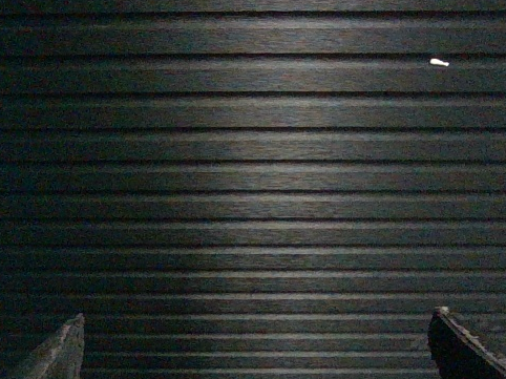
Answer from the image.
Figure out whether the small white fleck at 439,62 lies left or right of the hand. right
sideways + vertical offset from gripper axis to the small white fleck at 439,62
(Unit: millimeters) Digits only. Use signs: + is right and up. 126, 32
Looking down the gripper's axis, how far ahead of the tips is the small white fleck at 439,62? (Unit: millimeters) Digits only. 201
